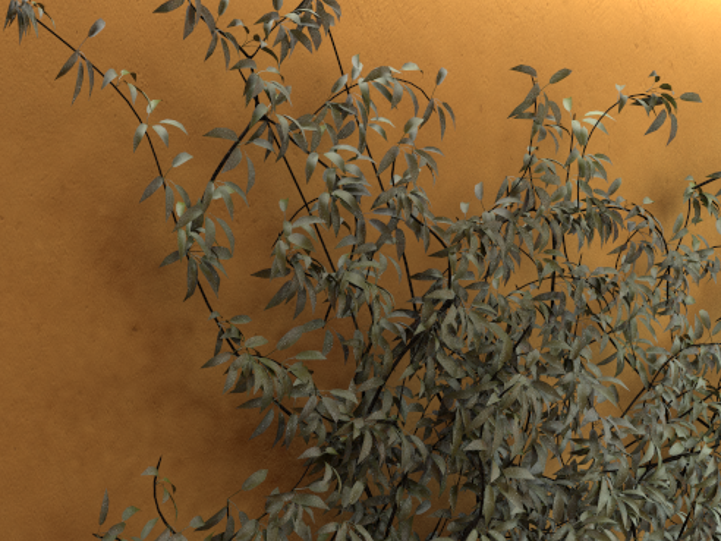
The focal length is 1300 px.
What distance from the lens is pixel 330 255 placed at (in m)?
3.17

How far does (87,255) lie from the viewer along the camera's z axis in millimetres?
2785

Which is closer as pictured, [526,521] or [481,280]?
[526,521]

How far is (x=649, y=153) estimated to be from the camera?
3860 millimetres

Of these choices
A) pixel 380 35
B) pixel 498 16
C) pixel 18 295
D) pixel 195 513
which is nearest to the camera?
pixel 18 295

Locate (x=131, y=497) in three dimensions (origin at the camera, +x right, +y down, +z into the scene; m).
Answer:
(-0.51, 0.50, 2.85)

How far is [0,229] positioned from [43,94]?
0.30 meters

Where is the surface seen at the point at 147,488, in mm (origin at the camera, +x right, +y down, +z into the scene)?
(-474, 485, 2872)

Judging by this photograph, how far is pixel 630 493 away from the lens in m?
3.07

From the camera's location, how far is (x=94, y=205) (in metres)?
2.79

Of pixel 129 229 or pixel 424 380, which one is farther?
pixel 424 380

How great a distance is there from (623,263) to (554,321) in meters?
0.24

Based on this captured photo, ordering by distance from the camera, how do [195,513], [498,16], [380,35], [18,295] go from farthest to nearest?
1. [498,16]
2. [380,35]
3. [195,513]
4. [18,295]

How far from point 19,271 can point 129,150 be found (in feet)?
1.20

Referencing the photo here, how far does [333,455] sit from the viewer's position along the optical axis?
9.68 ft

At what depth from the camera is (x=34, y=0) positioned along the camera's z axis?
8.90ft

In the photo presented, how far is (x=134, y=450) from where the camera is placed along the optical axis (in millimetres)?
2853

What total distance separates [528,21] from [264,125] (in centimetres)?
103

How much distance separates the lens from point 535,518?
309cm

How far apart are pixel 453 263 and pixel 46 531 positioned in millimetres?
1055

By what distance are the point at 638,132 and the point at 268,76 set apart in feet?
4.22

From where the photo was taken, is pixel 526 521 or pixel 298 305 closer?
pixel 298 305

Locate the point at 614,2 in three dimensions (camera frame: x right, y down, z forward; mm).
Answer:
(731, -771, 3763)
